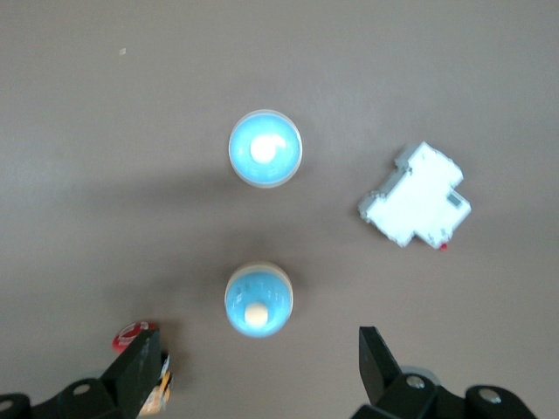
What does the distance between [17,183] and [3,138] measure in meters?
0.04

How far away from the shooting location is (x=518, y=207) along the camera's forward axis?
1.013 feet

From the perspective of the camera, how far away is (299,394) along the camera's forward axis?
343 millimetres

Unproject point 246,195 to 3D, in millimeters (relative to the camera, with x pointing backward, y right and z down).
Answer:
(-310, -32, -14)

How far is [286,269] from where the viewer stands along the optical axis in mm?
321

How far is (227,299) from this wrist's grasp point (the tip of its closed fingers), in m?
0.15

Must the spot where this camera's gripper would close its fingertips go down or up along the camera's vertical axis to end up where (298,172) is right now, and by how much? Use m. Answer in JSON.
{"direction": "up", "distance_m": 0.095}

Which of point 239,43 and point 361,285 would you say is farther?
point 361,285

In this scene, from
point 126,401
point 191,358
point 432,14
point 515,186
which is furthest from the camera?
point 191,358

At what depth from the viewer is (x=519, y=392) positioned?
341mm

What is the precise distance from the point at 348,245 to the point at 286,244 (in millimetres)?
59

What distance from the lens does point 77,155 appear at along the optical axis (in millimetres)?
303

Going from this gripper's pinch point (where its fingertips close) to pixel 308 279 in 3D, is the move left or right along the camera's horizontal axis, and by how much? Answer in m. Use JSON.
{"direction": "right", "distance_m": 0.037}

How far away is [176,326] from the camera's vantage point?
33.1 centimetres

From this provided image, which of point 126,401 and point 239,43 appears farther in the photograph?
point 239,43

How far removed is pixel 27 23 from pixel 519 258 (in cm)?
48.7

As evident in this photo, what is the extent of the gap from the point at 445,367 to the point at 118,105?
0.40 meters

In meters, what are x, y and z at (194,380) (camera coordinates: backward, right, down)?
(-0.341, -0.089, 0.172)

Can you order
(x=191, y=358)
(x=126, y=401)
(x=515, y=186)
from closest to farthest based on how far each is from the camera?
(x=126, y=401)
(x=515, y=186)
(x=191, y=358)

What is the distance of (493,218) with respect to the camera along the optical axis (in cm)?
31.1

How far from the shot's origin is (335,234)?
0.32m

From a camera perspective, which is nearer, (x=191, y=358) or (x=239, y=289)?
(x=239, y=289)

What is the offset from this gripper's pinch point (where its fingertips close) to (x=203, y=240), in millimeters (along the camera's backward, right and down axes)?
(-153, -63, -32)

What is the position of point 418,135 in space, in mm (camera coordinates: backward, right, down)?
(-299, 122, -67)

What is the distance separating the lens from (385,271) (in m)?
0.32

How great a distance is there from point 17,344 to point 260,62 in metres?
0.36

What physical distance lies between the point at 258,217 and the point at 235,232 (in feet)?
0.08
